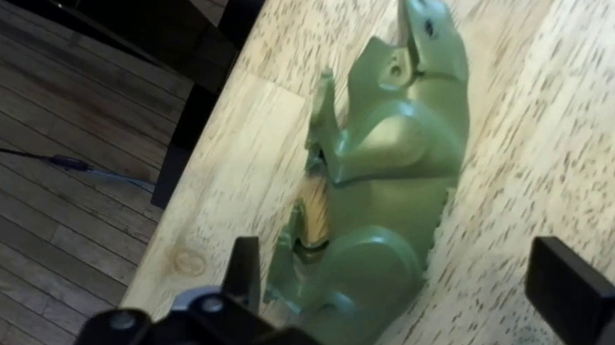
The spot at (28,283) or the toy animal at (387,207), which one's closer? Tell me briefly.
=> The toy animal at (387,207), by the look of it.
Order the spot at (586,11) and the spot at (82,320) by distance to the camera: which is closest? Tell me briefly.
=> That's the spot at (586,11).
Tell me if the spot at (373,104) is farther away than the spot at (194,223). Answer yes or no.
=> No
